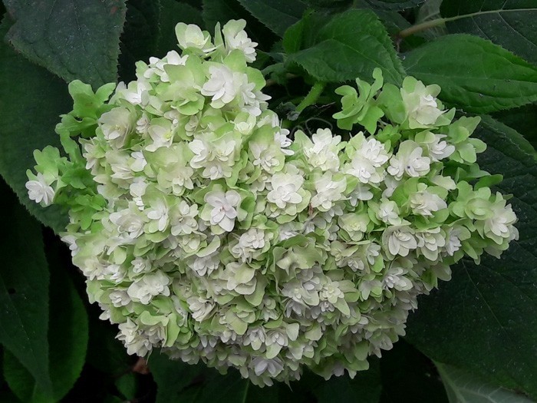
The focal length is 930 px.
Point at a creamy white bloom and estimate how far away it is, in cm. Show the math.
Position in the image: (421, 105)
Edges: (416, 82), (426, 126)
Apparent size = sqrt((426 - 416)^2 + (126 - 82)^2) = 45 px
Real size: about 1.7 cm
Depth = focal length * real size / apparent size = 930 * 1.7 / 45 = 35.1 cm
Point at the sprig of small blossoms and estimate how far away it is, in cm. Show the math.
Position in the image: (264, 212)
Edges: (26, 185), (517, 235)
Apparent size = sqrt((517 - 26)^2 + (235 - 185)^2) = 494 px
Real size: about 18.2 cm
Depth = focal length * real size / apparent size = 930 * 18.2 / 494 = 34.3 cm
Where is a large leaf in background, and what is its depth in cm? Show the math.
Position in the image: (344, 47)
Edges: (284, 39), (396, 54)
Apparent size = sqrt((396 - 284)^2 + (54 - 39)^2) = 113 px
Real size: about 4.5 cm
Depth = focal length * real size / apparent size = 930 * 4.5 / 113 = 37.0 cm
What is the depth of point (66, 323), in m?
0.549
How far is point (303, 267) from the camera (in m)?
0.330
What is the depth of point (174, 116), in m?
0.336
